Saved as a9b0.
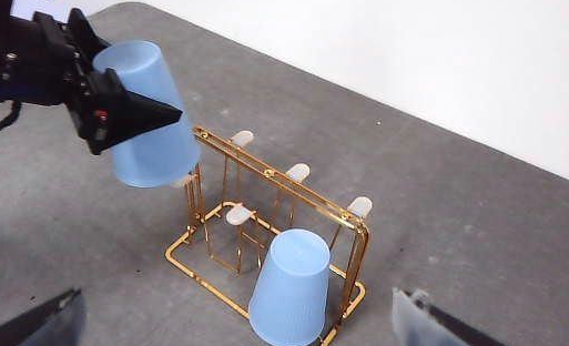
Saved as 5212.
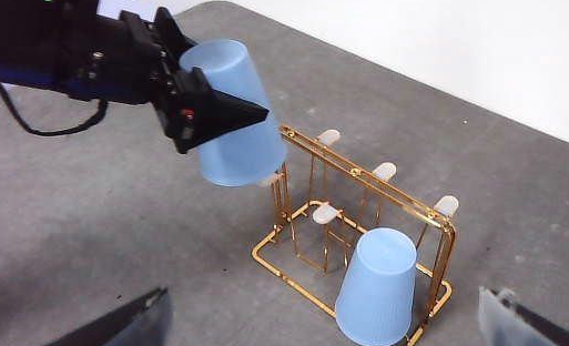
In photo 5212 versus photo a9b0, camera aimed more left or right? left
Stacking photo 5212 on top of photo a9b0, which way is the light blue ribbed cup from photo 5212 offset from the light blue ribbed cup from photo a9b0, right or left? right
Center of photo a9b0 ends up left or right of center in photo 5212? right
